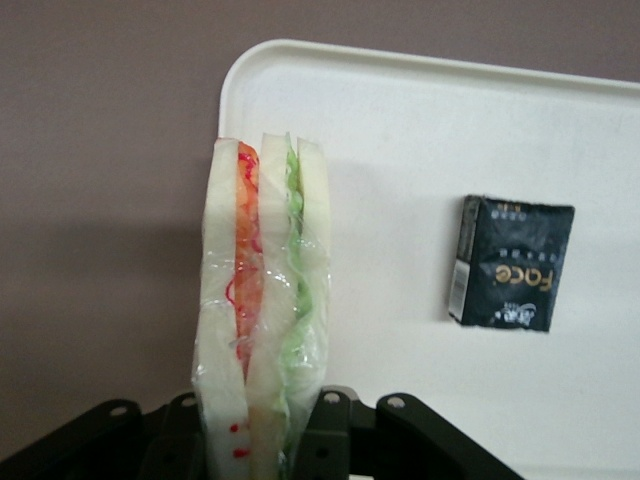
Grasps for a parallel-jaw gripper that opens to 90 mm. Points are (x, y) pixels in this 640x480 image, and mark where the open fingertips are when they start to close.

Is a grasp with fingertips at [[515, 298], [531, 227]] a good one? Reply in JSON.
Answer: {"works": false, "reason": "too_narrow"}

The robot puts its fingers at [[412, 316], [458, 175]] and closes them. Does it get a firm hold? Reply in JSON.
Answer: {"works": false, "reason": "slips"}

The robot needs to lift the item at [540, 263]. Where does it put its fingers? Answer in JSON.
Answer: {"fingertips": [[505, 332], [541, 191]]}

